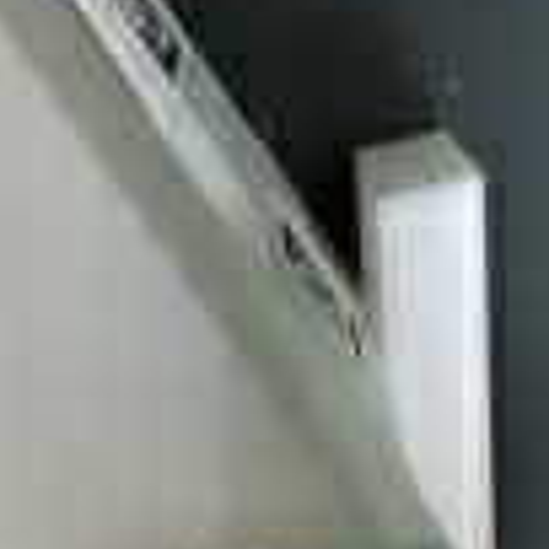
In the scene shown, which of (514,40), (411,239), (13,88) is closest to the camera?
(13,88)

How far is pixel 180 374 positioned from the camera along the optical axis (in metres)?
0.090

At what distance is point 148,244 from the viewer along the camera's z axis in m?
0.088

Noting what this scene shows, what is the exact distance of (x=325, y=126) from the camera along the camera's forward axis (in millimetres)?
191

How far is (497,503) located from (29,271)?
147 millimetres

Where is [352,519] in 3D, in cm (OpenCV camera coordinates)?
(0.9, 1.5, 9.4)

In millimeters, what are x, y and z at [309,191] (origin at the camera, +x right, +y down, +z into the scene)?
(8, -11, 193)

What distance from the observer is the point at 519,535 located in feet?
0.684

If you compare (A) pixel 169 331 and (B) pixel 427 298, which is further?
(B) pixel 427 298

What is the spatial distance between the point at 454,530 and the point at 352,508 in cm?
8.4

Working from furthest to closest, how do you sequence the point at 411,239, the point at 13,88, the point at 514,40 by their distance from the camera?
the point at 514,40 > the point at 411,239 > the point at 13,88

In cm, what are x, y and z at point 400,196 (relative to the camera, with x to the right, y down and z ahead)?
(2.4, -0.8, 16.4)

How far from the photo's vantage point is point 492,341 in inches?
7.90

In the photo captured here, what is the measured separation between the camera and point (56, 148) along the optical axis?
0.086 m

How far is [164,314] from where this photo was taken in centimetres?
8.9

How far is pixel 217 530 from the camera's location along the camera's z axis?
93mm

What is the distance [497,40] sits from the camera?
0.191m

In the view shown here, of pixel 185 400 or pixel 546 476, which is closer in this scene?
pixel 185 400

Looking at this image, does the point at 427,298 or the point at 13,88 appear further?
the point at 427,298

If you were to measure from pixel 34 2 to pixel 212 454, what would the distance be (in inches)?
1.30

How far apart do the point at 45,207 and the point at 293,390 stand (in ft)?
0.096
